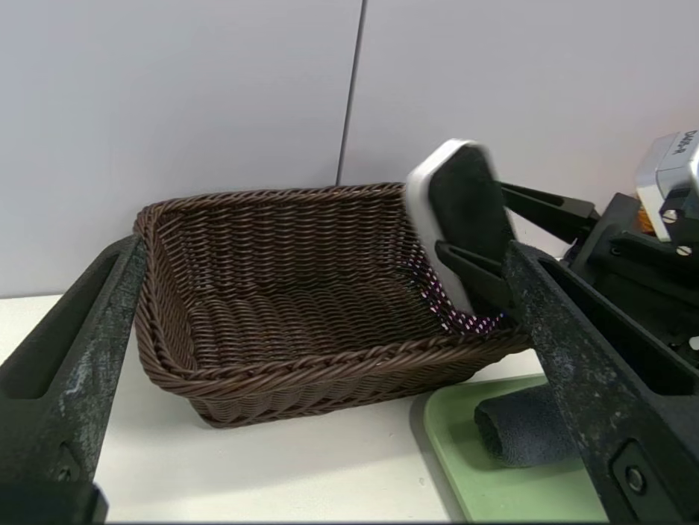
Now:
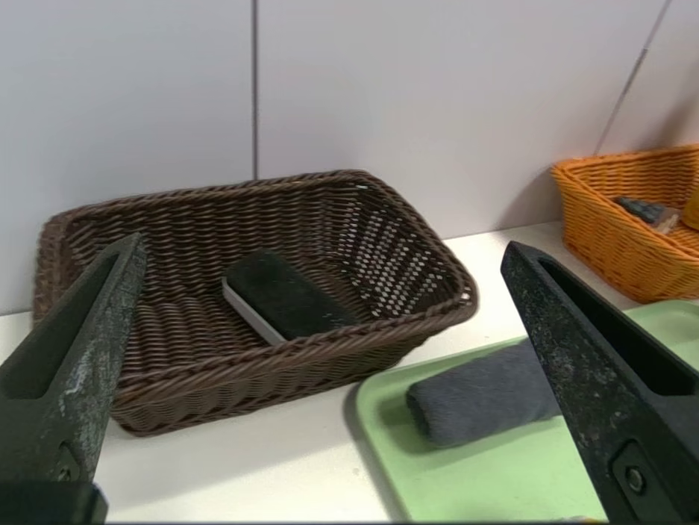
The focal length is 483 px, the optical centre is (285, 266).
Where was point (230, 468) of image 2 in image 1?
[300, 464]
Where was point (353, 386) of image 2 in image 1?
[422, 397]
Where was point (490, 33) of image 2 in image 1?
[585, 57]
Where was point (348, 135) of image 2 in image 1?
[430, 149]
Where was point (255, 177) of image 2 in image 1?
[336, 183]
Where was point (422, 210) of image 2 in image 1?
hidden
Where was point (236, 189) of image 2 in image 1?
[319, 193]
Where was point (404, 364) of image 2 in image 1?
[476, 379]
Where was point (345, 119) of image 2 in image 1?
[430, 133]
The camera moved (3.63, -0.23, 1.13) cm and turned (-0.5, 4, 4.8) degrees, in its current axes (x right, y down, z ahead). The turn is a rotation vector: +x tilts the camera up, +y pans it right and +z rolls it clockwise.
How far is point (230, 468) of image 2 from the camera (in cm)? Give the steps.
Same point in image 1: (300, 464)
Lens distortion: small
Corrected for the turn = (300, 464) rotated by (0.5, -4, -4.8) degrees = (283, 458)
Disparity in x = 283 − 230 = 53 px
Pixels from centre = 283 − 285 = -2 px
Depth = (focal length × move right − pixels from centre × move ahead) / disparity = (483 × 3.63 − (-2) × 1.13) / 53 = (1753.29 − (-2.26)) / 53 = 1755.55 / 53 = 33.1 cm
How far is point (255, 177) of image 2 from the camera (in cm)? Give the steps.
Same point in image 1: (336, 183)
Lens distortion: small
Corrected for the turn = (336, 183) rotated by (0.5, -4, -4.8) degrees = (295, 176)
Disparity in x = 295 − 255 = 40 px
Pixels from centre = 295 − 285 = 10 px
Depth = (focal length × move right − pixels from centre × move ahead) / disparity = (483 × 3.63 − 10 × 1.13) / 40 = (1753.29 − 11.3) / 40 = 1741.99 / 40 = 43.5 cm
